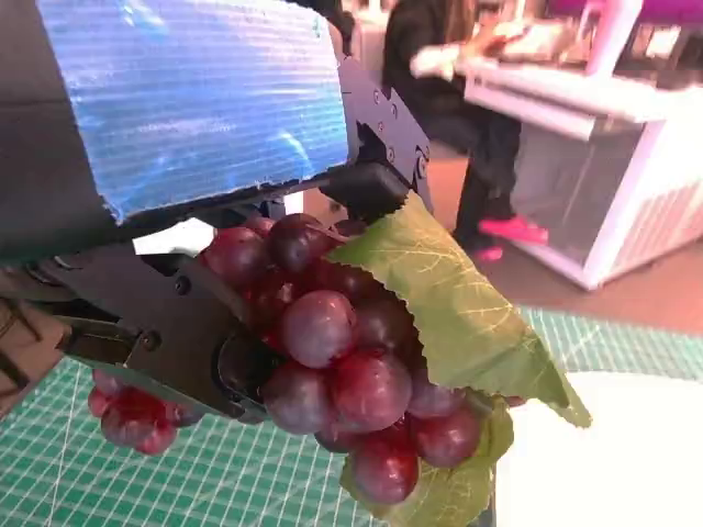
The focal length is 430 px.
**distance from camera to point (69, 467)?
A: 0.24 meters
B: 0.14 meters**
A

**Please tell me whether point (111, 500) or point (666, 434) is farther from the camera.
A: point (111, 500)
B: point (666, 434)**
B

**Find the depth of point (104, 494).
A: 0.60 meters
B: 0.37 meters
C: 0.14 meters
D: 0.23 meters**
D

**Compute the depth of point (328, 467) in camera coordinates.
A: 0.25 meters
B: 0.13 meters**
A

**what depth is point (78, 401) at
A: 0.27 meters
B: 0.18 meters**
A

**What is the depth value of point (205, 470)?
A: 0.24 meters
B: 0.46 meters**
A

